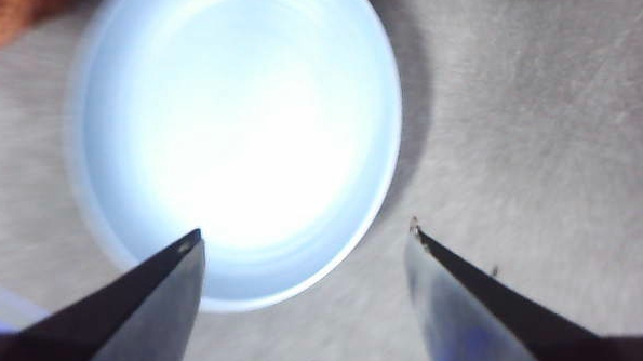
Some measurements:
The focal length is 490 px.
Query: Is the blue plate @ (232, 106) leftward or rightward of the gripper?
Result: left
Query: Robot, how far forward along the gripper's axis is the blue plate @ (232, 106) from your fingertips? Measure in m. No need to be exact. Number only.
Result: 0.16
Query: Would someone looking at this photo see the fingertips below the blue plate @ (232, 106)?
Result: yes
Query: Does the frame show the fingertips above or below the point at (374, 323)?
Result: above
